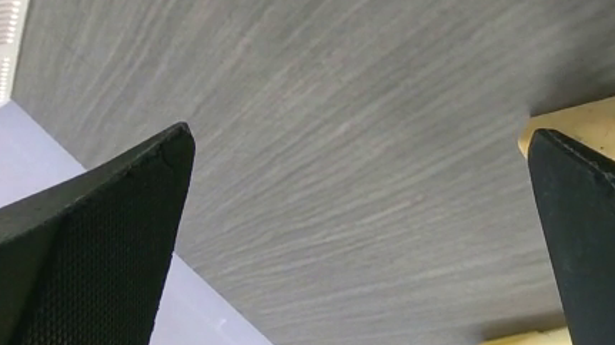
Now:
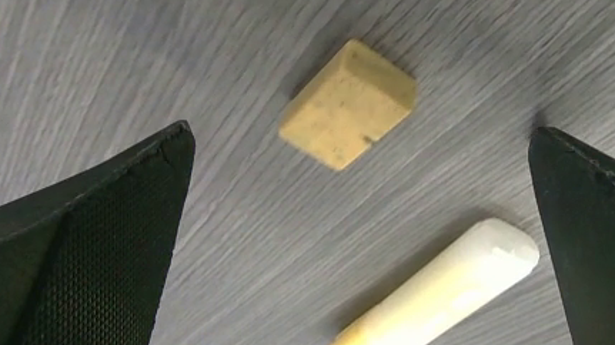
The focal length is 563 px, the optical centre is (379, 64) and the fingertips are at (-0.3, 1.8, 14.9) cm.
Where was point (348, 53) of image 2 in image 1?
out of view
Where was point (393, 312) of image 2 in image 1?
out of view
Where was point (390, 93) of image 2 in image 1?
out of view
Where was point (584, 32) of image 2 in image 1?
out of view
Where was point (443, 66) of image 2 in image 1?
out of view
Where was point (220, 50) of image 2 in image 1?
[502, 71]
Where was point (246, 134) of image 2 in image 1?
[486, 148]
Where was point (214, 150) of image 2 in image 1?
[449, 151]
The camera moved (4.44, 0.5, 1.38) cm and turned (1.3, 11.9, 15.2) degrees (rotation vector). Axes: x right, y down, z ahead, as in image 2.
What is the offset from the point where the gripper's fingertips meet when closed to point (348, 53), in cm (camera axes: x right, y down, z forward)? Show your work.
Same point in image 1: out of view, so can't triangulate
Depth by eye ≈ 13.7 cm
Right of the camera = (x - centre x) · depth / focal length = (348 - 379) · 13.7 / 563 = -0.8 cm
Down from the camera = (y - centre y) · depth / focal length = (53 - 64) · 13.7 / 563 = -0.3 cm
Offset = (right, down, depth) - fingertips = (-0.8, -0.3, 13.7) - (-0.3, 1.8, 14.9) = (-0.5, -2.1, -1.2) cm
Between the fingers? no
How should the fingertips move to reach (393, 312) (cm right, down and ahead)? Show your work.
Same point in image 1: out of view, so can't triangulate
Depth by eye ≈ 20.1 cm
Right of the camera = (x - centre x) · depth / focal length = (393 - 379) · 20.1 / 563 = 0.5 cm
Down from the camera = (y - centre y) · depth / focal length = (312 - 64) · 20.1 / 563 = 8.9 cm
Offset = (right, down, depth) - fingertips = (0.5, 8.9, 20.1) - (-0.3, 1.8, 14.9) = (0.8, 7.1, 5.2) cm
Between the fingers? no
